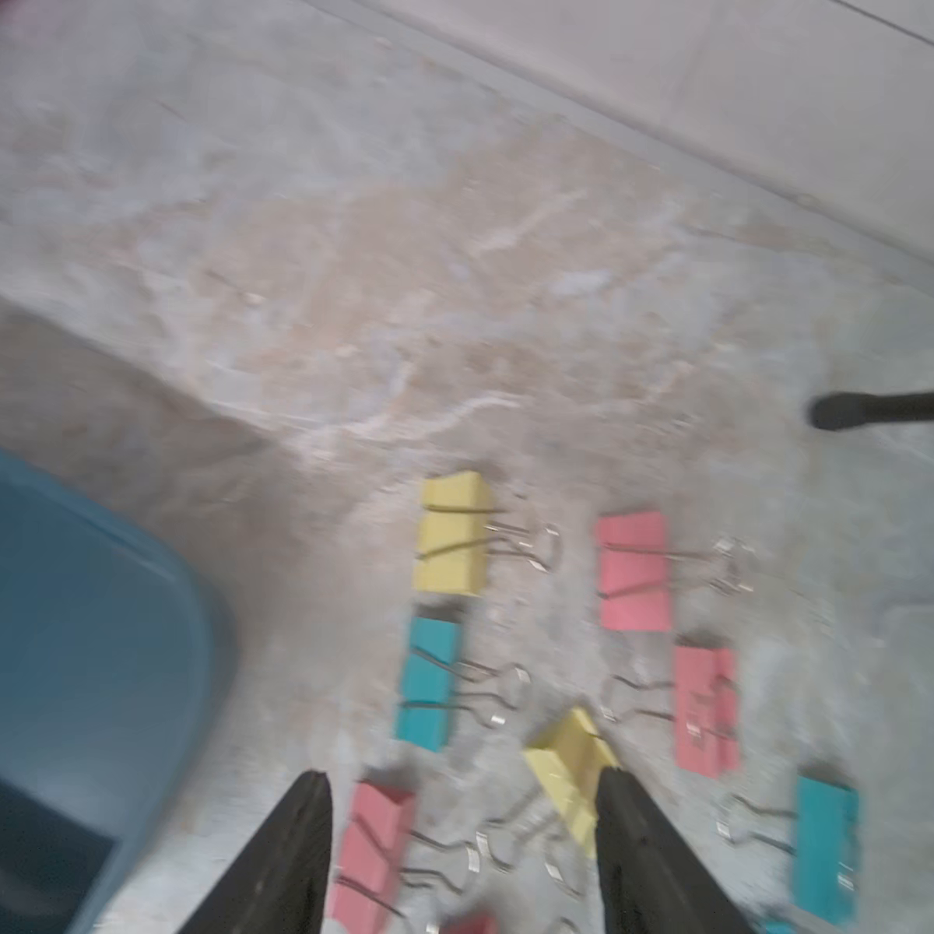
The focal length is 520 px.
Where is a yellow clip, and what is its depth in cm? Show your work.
Pixel: (566, 753)
Edges: (553, 801), (617, 762)
Apparent size = sqrt((617 - 553)**2 + (801 - 762)**2) = 75 px
Real size ~ 3.4 cm
Distance from the camera = focal length * real size / apparent size = 520 * 3.4 / 75 = 23.6 cm
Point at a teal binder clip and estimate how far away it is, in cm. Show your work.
Pixel: (436, 666)
Edges: (401, 678), (523, 701)
Apparent size = sqrt((523 - 401)**2 + (701 - 678)**2) = 124 px
Real size ~ 5.9 cm
Distance from the camera = focal length * real size / apparent size = 520 * 5.9 / 124 = 24.7 cm
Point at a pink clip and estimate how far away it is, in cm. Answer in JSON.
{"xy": [706, 744], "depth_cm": 22.9}
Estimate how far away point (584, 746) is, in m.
0.234
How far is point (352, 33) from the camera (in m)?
0.312
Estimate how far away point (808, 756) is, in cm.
25.1
